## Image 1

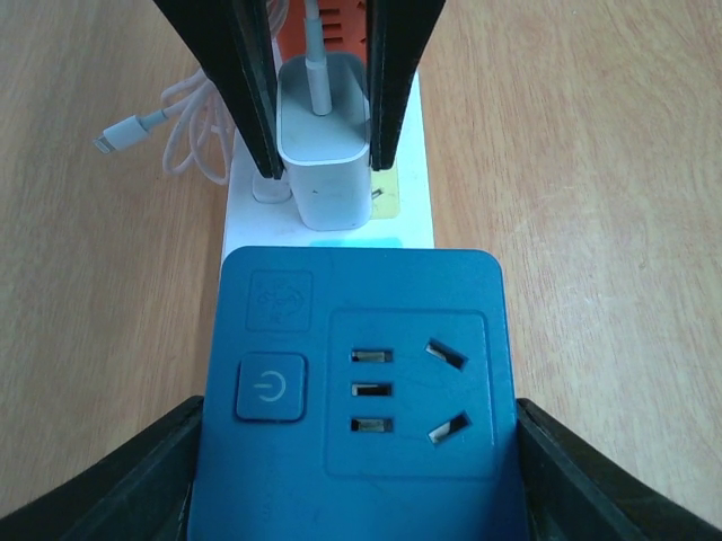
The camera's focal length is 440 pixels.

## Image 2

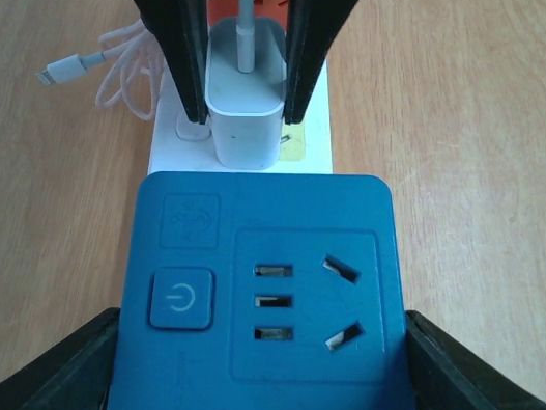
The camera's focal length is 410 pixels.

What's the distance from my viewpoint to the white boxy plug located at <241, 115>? About 13.2 cm
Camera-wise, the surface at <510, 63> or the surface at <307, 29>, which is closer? The surface at <307, 29>
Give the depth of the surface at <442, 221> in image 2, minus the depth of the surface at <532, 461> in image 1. 12.6 cm
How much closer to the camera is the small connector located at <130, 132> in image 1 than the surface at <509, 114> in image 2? 5.3 cm
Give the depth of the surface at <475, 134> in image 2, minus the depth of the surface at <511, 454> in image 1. 13.7 cm
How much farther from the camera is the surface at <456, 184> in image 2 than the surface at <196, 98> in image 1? 2.7 cm
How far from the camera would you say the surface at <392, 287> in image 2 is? About 8.7 cm
